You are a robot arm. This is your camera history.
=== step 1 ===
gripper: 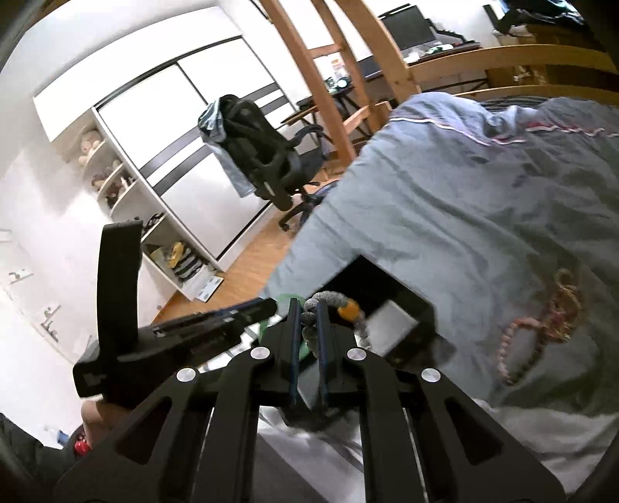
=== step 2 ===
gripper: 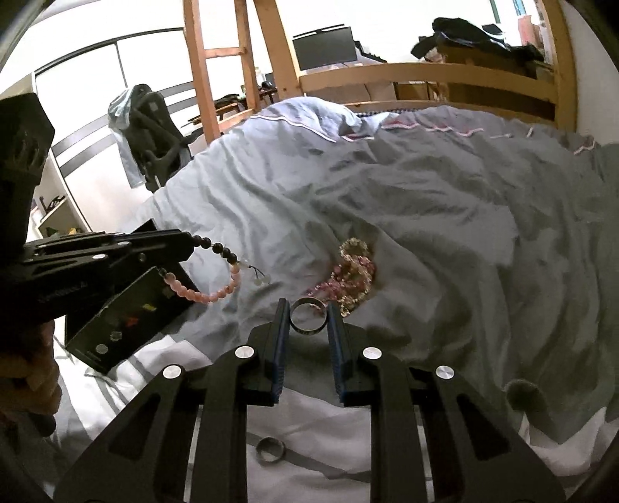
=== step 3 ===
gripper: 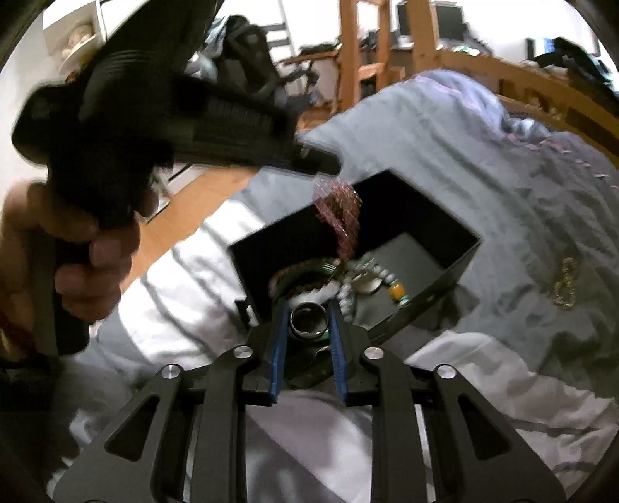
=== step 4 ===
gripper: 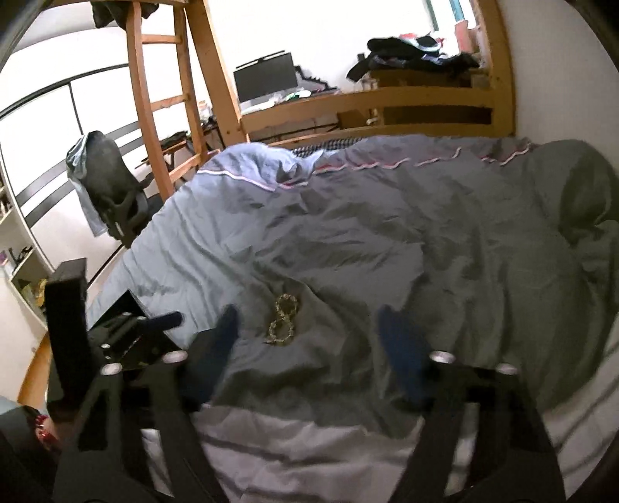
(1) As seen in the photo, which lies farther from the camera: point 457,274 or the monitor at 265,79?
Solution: The monitor at 265,79
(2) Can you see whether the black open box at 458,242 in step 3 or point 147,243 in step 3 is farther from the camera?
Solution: Point 147,243 in step 3
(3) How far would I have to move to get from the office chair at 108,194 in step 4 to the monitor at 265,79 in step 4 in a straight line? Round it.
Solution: Approximately 142 cm
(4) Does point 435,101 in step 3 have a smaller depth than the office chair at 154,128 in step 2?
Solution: Yes
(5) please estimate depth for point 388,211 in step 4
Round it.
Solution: Approximately 36 cm
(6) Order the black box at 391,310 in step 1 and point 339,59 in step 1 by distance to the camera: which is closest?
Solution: The black box at 391,310 in step 1
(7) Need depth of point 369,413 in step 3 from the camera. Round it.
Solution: Approximately 13 cm
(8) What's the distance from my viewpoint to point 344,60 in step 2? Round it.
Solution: Approximately 136 cm
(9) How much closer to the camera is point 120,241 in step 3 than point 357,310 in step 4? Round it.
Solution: 15 cm
